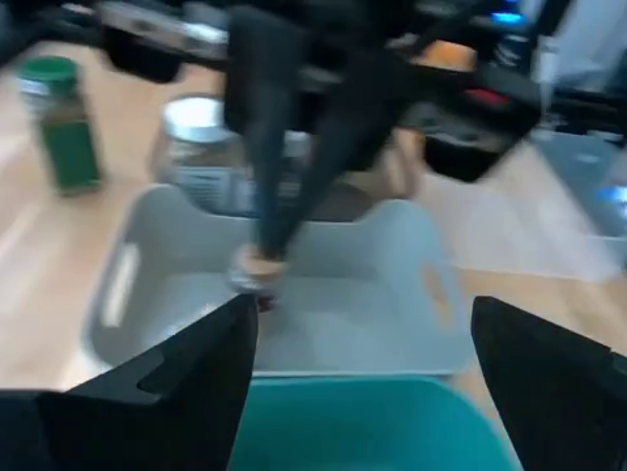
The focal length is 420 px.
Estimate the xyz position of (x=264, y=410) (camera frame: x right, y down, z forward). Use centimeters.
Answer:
(-2.3, 8.4, 20.1)

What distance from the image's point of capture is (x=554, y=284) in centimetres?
38.4

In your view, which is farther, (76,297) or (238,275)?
(76,297)

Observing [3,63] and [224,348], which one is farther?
[3,63]

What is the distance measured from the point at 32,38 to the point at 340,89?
0.643 meters

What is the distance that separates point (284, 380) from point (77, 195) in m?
0.293

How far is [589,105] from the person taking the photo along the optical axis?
0.711m

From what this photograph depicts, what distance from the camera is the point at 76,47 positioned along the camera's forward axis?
61.2 cm

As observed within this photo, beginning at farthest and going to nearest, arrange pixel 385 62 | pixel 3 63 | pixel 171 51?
pixel 3 63
pixel 171 51
pixel 385 62

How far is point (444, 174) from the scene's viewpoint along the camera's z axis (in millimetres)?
208

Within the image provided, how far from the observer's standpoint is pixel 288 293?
328 millimetres

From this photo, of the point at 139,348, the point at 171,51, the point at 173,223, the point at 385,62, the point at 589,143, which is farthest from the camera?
the point at 589,143

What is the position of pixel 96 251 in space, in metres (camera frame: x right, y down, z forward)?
(-0.173, 0.013, 0.335)

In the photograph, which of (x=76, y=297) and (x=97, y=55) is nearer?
(x=76, y=297)

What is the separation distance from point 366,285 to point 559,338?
10.48 inches

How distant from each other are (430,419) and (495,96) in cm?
16.2

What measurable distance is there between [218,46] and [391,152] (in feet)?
1.252

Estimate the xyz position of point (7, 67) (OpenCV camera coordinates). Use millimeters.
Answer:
(-391, -214, 537)

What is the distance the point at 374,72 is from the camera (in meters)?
0.150

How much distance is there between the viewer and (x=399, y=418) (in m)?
0.220

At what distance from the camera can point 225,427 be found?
0.268ft

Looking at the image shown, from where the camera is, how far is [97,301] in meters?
0.207

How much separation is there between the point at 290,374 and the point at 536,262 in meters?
0.312
